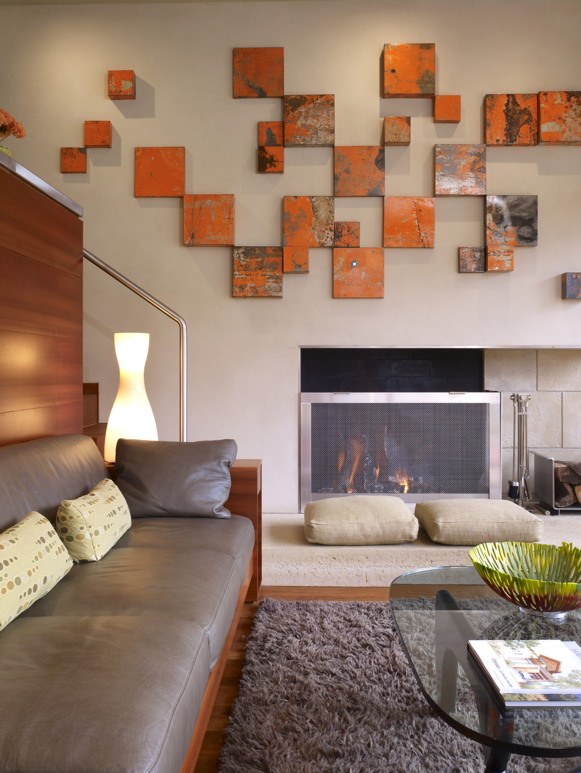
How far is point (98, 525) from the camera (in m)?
1.707
